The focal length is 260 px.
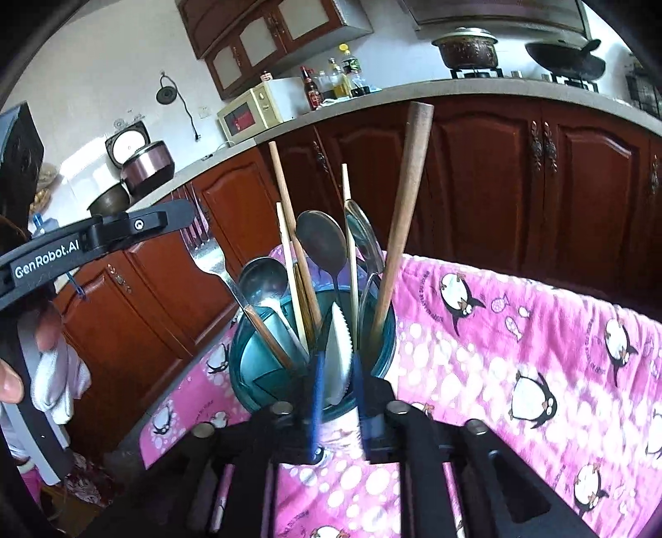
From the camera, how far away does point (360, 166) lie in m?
0.879

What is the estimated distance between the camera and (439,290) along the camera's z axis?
0.256 m

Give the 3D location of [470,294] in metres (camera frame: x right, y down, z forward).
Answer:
(0.139, 0.000, 0.233)

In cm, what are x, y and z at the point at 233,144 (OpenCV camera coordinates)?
(-65.9, -98.1, 137.4)

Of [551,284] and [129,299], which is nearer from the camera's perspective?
[551,284]

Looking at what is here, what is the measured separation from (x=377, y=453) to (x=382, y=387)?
3.2 centimetres

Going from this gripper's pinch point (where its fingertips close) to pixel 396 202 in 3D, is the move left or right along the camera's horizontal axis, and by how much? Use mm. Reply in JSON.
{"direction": "right", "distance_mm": 25}

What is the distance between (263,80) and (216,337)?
1415mm

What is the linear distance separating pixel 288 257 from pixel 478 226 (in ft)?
2.643

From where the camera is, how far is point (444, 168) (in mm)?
692

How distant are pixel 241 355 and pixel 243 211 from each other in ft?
3.617

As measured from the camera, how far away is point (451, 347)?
0.770 ft

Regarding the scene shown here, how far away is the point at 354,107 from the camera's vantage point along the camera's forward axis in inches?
27.29

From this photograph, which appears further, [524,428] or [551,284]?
[551,284]

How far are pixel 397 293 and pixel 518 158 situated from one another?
2.112 feet

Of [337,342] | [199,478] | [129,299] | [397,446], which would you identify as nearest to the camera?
[199,478]

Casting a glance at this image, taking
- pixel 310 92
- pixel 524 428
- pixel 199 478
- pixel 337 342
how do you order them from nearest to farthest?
pixel 199 478, pixel 337 342, pixel 524 428, pixel 310 92

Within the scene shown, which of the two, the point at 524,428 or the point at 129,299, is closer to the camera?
the point at 524,428

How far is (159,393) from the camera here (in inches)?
37.65

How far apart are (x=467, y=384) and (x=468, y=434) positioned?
0.175 m

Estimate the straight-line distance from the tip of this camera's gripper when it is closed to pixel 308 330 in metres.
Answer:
0.084

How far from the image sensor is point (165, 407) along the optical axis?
0.296 metres

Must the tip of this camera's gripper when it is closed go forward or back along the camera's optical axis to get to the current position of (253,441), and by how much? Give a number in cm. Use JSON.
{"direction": "back", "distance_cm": 6.8}

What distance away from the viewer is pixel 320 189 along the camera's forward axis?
1076mm

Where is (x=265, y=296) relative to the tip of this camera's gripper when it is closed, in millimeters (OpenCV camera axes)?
(-54, -35, 67)

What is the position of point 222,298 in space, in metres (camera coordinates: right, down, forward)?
(-0.535, 0.020, 1.154)

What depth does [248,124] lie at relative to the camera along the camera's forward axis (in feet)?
3.947
